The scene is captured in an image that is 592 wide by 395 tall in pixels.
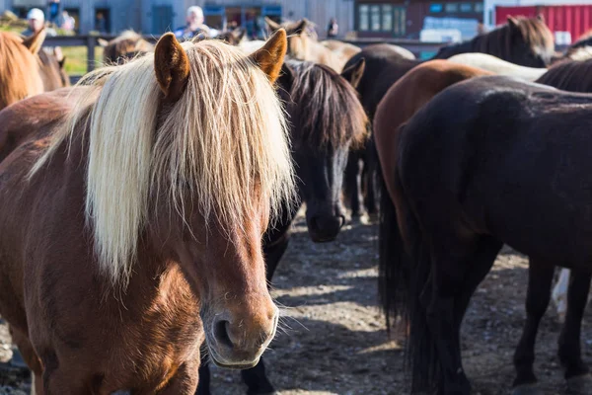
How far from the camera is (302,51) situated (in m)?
6.86

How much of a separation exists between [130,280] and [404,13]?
94.8ft

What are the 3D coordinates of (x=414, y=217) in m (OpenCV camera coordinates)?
(0.65, 0.11, 4.20)

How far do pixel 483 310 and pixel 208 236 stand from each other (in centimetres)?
394

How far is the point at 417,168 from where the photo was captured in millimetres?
3955

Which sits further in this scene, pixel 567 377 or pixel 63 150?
pixel 567 377

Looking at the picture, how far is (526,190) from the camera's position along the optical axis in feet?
11.6

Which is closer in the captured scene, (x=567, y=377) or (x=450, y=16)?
(x=567, y=377)

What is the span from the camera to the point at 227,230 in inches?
73.7

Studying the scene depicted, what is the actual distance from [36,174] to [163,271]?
2.11 feet

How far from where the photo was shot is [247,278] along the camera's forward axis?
1.83m

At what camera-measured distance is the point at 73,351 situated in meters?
2.19

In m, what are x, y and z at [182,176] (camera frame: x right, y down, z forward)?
(-0.28, -0.05, 1.89)

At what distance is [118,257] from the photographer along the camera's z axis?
81.8 inches

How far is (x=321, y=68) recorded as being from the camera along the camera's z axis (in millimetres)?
4090

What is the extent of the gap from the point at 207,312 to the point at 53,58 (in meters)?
7.87

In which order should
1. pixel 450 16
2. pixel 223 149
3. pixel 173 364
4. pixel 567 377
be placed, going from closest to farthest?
pixel 223 149 < pixel 173 364 < pixel 567 377 < pixel 450 16

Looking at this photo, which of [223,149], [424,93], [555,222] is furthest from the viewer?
[424,93]

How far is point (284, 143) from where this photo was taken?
208 cm

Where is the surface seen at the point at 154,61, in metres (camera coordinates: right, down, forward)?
(-0.35, -0.33, 1.90)

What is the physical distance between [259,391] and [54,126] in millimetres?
1852

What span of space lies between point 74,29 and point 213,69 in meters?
31.3

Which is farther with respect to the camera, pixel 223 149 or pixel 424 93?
pixel 424 93
